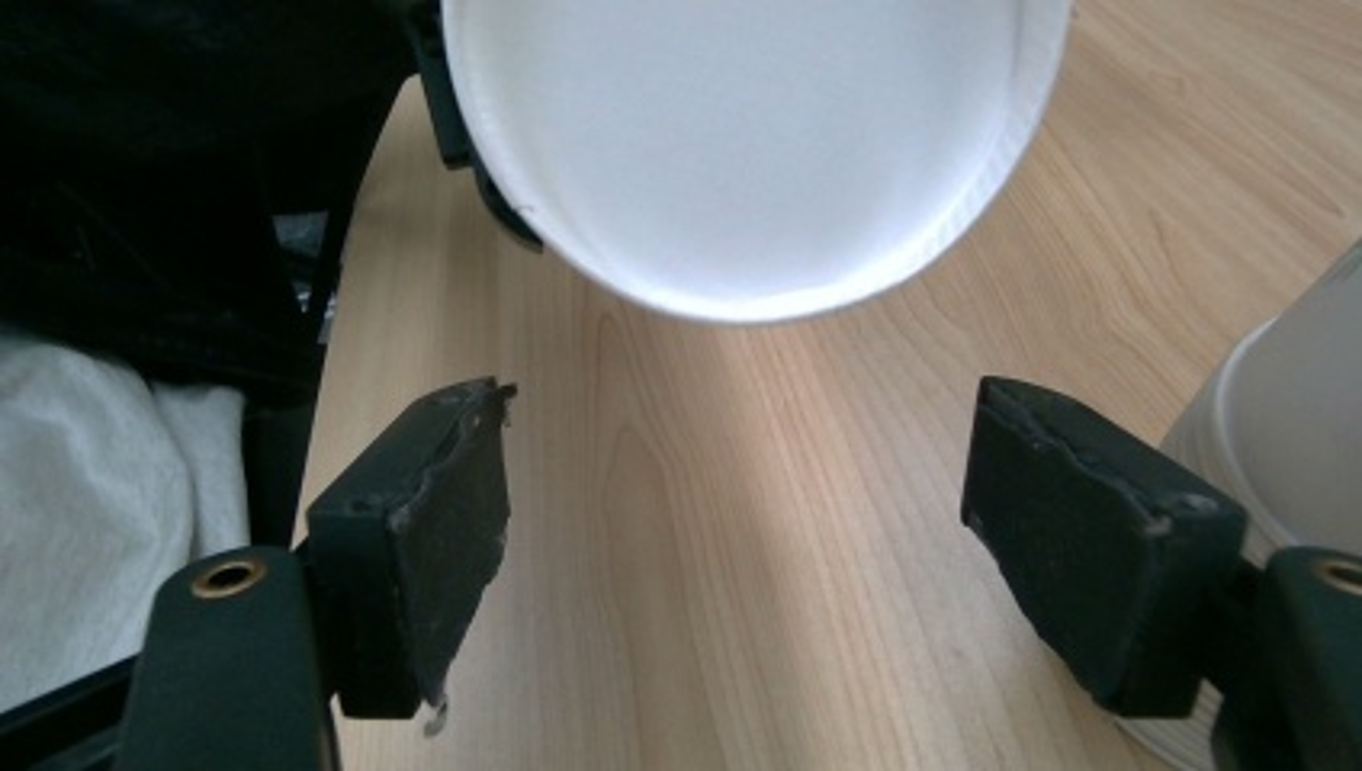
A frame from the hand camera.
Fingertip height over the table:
11.5 cm.
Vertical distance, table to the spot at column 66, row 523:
1.9 cm.
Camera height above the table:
20.8 cm.
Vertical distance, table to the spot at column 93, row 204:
5.7 cm.
